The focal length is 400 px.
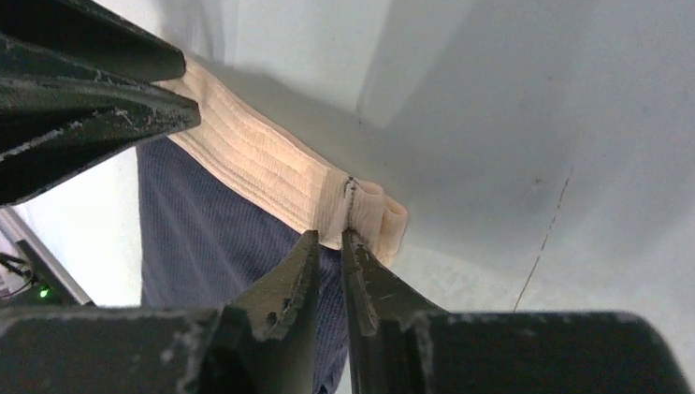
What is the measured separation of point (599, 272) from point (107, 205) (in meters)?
0.308

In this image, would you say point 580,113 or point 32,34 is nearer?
point 580,113

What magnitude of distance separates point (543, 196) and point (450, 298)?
1.96 inches

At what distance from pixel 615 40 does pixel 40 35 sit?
17.6 cm

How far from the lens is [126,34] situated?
0.150 meters

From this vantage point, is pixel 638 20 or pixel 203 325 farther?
pixel 638 20

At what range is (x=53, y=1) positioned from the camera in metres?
0.129

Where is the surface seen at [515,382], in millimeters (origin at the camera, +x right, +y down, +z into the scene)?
(13, 14, 32)

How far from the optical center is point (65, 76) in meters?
0.117

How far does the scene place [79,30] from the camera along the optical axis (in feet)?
0.464

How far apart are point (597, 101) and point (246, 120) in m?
0.117

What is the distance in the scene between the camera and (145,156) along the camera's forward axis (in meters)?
0.205

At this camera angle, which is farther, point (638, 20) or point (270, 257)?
point (270, 257)

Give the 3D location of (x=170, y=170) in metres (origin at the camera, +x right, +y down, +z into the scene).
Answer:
(-0.088, -0.013, 0.197)

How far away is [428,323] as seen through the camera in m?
0.036

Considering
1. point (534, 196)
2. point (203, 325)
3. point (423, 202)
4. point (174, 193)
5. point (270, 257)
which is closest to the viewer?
point (203, 325)

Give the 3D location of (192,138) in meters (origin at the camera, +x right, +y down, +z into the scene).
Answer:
(-0.068, -0.026, 0.173)

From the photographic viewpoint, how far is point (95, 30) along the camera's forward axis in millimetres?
144

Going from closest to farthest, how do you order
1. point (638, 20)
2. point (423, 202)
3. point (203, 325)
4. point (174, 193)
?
1. point (203, 325)
2. point (638, 20)
3. point (423, 202)
4. point (174, 193)

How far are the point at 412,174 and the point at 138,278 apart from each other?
267 millimetres

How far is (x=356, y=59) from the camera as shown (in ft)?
0.415

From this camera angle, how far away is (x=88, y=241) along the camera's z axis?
0.351 metres

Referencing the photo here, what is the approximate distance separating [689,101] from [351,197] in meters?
0.089
